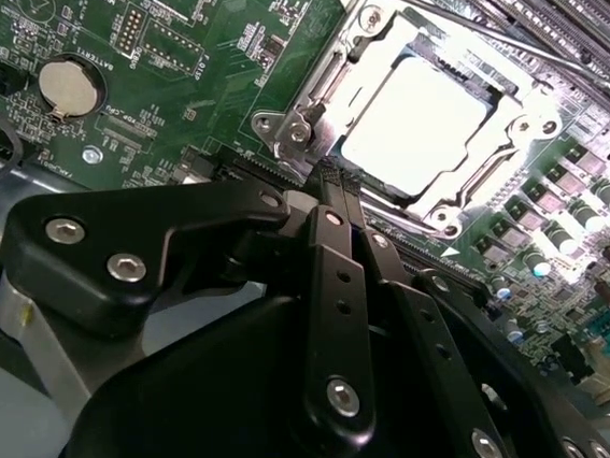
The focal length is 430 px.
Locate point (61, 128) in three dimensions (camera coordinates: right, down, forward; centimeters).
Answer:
(-9.4, -3.9, 16.1)

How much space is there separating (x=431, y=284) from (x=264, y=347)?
5.9 cm

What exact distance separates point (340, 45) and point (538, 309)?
16.6 cm

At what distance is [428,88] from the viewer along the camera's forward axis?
0.15 metres

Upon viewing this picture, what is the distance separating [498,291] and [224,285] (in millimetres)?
144

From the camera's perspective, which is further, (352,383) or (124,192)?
(124,192)

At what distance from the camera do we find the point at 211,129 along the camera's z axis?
0.16 m

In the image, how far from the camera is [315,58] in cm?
14.8

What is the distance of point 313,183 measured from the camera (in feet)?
0.49

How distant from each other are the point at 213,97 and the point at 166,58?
21 mm

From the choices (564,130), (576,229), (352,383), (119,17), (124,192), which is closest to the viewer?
(352,383)

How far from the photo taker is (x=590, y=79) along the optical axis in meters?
0.15

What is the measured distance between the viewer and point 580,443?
0.08 meters

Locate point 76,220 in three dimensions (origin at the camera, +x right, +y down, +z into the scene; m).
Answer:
(-0.041, -0.001, 0.075)

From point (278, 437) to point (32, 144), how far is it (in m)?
0.16

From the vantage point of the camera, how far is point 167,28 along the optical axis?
142 mm

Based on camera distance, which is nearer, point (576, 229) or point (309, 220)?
point (309, 220)

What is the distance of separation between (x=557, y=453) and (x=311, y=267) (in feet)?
0.18

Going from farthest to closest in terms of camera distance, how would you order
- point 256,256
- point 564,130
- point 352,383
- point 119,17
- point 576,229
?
point 576,229 > point 564,130 > point 119,17 > point 256,256 > point 352,383

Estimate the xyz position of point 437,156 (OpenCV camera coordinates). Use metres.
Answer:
(0.050, -0.028, 0.162)

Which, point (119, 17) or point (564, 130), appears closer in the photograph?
point (119, 17)

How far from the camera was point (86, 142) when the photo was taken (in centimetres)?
16.4

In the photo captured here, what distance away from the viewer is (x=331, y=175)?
0.492ft
